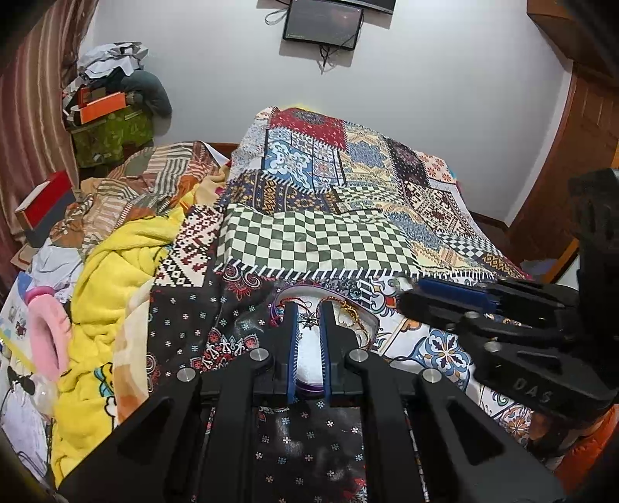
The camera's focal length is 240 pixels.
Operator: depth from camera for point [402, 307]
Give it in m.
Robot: About 0.138 m
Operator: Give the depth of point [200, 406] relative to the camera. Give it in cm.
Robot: About 5.9 cm
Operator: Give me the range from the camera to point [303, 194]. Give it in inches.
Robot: About 20.3 in
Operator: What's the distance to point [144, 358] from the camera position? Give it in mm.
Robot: About 186 mm
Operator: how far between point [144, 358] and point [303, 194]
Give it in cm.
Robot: About 43.5 cm
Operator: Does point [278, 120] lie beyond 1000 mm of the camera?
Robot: No
